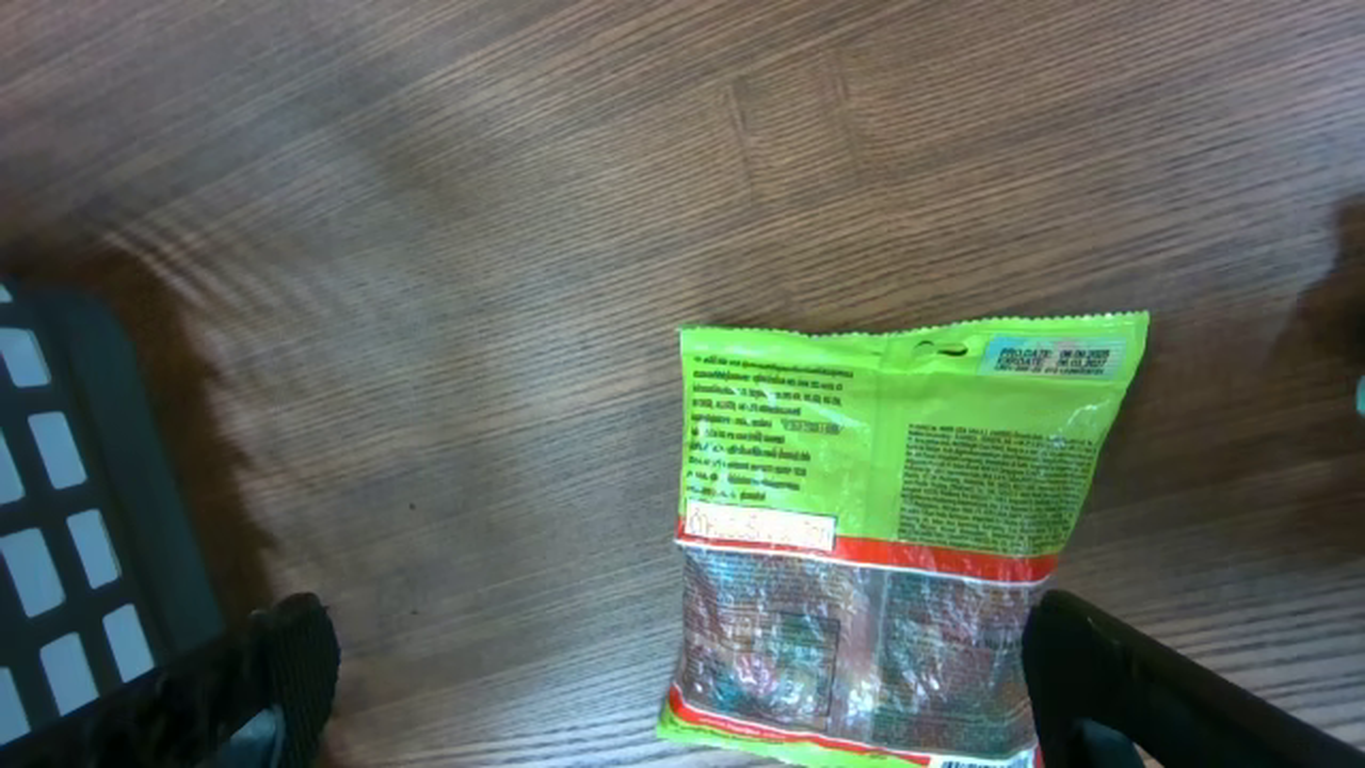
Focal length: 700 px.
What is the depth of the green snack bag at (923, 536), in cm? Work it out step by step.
Physical size ≈ 12.2 cm
Edge pixels: (679, 523), (1062, 544)
Size in pixels = sqrt((1062 - 679)^2 + (544 - 523)^2) = 384 px
Distance = focal length * physical size / size in pixels = 700 * 12.2 / 384 = 22.2 cm
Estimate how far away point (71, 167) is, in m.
0.280
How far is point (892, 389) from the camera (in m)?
0.220
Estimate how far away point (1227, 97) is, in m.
0.220
